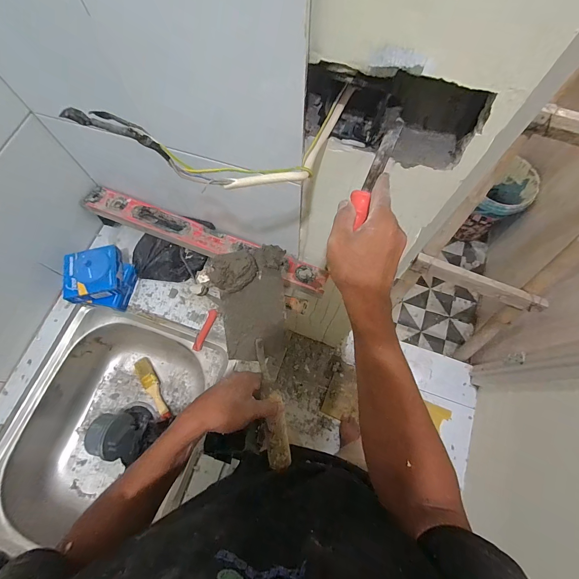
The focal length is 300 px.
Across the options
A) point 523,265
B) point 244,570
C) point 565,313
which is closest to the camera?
point 244,570

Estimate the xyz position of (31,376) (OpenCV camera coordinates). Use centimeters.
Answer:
(-55.5, 18.9, 62.5)

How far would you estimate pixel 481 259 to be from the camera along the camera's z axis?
1.75m

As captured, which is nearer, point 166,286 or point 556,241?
point 166,286

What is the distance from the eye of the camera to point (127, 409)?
0.72m

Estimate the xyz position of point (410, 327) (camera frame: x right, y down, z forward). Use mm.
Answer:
(631, 199, 1582)

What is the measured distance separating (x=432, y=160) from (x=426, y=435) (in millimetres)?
321

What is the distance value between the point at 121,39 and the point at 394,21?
0.33 m

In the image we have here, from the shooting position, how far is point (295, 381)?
4.662 feet

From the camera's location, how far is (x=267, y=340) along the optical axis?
468 millimetres

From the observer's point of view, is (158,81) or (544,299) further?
(544,299)

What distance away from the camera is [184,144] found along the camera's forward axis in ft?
1.70

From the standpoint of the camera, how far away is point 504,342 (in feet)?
4.22

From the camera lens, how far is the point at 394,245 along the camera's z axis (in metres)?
0.32

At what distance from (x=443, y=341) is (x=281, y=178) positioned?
5.016 feet

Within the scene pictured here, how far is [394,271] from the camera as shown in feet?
1.10

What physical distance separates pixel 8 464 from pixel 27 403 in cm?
11.5

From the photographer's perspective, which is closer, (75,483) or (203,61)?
(203,61)

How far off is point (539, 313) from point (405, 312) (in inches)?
22.34

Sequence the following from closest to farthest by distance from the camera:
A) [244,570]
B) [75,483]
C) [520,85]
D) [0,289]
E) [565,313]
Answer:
[244,570] < [520,85] < [0,289] < [75,483] < [565,313]

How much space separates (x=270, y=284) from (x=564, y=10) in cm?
36.5

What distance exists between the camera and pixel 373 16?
0.27m

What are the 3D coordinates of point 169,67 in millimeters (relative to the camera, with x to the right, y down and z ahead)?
(-176, -322, 444)
